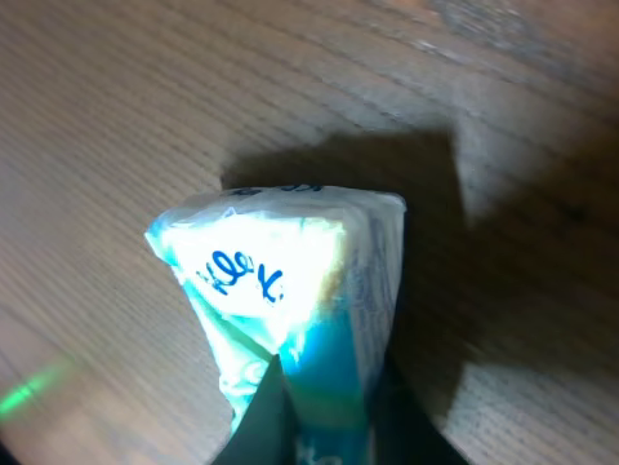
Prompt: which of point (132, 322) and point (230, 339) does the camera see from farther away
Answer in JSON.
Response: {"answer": "point (132, 322)"}

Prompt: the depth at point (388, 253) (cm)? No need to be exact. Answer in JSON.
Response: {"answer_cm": 8}

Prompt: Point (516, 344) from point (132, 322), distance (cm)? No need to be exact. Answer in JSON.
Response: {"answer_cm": 13}

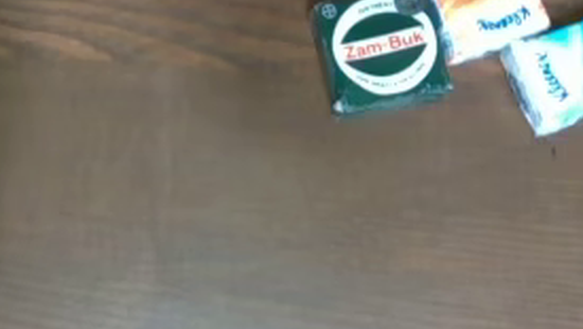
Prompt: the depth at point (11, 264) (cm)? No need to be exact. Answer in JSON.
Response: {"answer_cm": 38}

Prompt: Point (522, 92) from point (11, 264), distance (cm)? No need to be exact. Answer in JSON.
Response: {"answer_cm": 30}

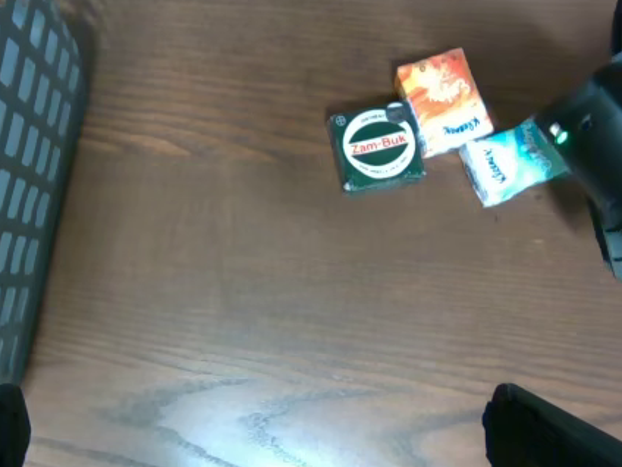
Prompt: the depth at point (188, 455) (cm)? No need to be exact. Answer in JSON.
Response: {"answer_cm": 36}

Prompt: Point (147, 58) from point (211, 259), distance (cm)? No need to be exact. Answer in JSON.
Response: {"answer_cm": 19}

